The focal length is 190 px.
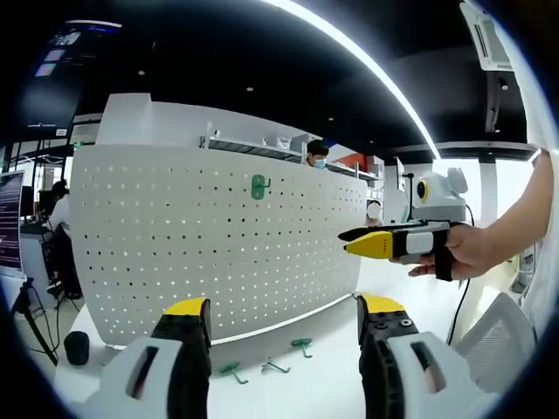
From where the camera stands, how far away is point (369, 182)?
4.17 m

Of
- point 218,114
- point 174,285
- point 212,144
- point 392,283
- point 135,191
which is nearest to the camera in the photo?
point 135,191

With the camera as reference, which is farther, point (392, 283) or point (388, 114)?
point (388, 114)

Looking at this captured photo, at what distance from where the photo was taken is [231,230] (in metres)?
0.30

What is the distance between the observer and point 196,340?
62 millimetres

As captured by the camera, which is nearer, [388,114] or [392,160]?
[388,114]

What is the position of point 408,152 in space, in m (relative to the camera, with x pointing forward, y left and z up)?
(4.007, -3.462, 1.670)

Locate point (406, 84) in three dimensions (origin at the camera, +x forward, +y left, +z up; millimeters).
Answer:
(1758, -1849, 1917)

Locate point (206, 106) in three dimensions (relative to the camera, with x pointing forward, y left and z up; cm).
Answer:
(243.9, 121.9, 172.8)

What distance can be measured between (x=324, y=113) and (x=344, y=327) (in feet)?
10.96

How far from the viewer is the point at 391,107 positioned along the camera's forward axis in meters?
2.48

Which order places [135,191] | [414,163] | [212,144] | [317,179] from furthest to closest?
[414,163] > [212,144] > [317,179] > [135,191]

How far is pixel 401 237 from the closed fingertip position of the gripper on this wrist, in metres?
0.12

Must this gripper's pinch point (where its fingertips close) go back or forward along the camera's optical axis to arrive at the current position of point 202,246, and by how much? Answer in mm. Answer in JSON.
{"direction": "forward", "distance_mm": 154}

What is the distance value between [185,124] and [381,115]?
3.40m

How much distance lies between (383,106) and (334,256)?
3.27 m

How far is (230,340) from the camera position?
0.31 meters

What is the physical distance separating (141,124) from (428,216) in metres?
3.07

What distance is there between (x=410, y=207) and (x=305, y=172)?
2.04m

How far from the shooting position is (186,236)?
0.862ft

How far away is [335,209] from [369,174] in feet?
13.13

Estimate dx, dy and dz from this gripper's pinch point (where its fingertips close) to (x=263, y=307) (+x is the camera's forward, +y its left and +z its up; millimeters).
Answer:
(228, 37, -149)

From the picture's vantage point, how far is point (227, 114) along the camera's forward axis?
2.63 meters

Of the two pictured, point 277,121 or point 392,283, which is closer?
point 392,283

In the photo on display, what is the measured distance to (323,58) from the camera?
1.66 metres

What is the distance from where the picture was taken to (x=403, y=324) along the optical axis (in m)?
0.07

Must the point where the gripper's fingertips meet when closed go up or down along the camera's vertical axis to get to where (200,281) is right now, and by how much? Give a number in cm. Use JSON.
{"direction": "down", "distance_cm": 6.6}
